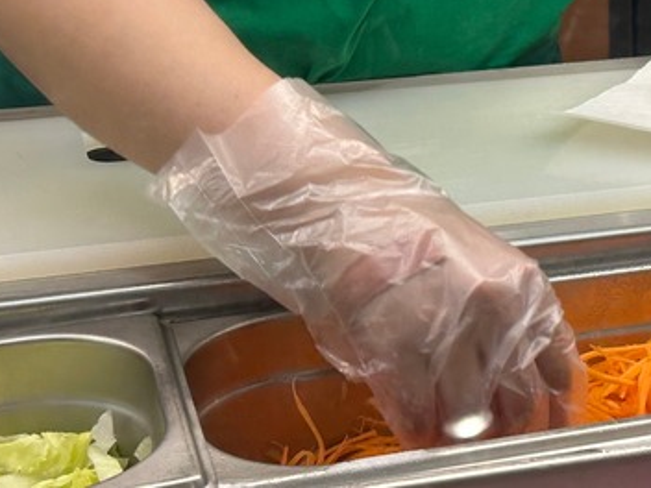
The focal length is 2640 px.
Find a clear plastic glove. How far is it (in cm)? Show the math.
Position in the image: (380, 272)
Edges: (195, 135), (568, 420)
Apparent span = sqrt((568 - 195)**2 + (420 - 135)**2) = 469 px
True span ~ 19.4 cm
Depth = focal length * true span / apparent span = 2640 * 19.4 / 469 = 109.2 cm
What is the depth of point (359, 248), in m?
1.08
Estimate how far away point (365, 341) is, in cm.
108.4
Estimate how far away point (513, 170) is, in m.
1.31
